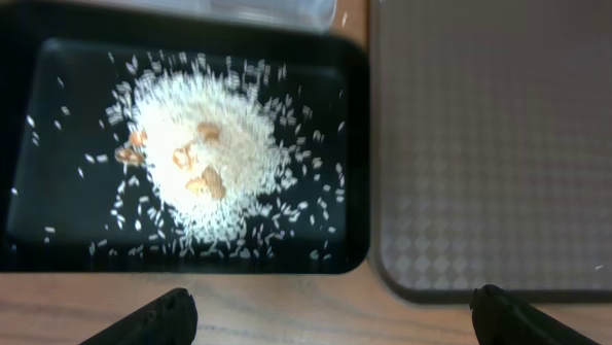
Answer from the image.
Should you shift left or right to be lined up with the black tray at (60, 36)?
left
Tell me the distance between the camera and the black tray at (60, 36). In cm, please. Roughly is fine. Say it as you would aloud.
twenty-six centimetres
